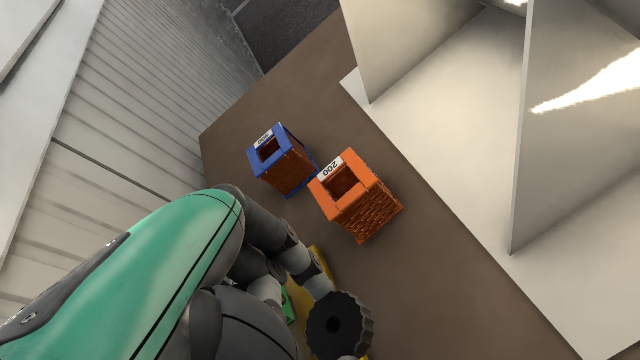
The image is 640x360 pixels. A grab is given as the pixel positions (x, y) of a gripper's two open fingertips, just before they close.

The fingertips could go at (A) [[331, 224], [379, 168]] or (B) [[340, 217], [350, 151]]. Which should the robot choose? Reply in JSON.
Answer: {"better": "A", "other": "finger_hits_object"}

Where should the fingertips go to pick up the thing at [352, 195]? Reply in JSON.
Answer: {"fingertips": [[326, 221], [385, 168]]}

